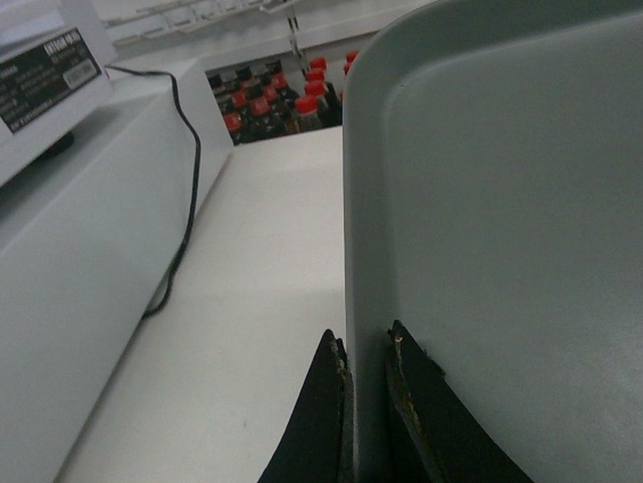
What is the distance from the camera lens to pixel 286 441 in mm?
68

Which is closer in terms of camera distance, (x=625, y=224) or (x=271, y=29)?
(x=625, y=224)

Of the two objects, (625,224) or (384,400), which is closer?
(384,400)

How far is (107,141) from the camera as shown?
1.072 feet

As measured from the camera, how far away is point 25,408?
0.242 metres

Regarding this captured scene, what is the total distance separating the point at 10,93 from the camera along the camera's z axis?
270 millimetres

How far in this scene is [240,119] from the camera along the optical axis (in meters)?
0.824

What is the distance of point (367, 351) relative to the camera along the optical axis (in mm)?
91

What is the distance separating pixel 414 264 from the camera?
0.388 feet

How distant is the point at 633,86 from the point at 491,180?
0.163 feet

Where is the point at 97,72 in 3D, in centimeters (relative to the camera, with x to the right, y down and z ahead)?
(-17.1, -12.9, 34.6)

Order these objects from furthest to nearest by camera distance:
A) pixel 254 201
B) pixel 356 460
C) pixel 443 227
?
pixel 254 201
pixel 443 227
pixel 356 460

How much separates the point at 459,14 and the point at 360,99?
1.64 inches

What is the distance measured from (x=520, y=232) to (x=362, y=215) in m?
0.040

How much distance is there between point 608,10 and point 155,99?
1.096 feet

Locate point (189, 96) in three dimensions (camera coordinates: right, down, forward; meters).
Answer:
(-0.127, -0.140, 0.440)

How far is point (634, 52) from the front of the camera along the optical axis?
135 mm
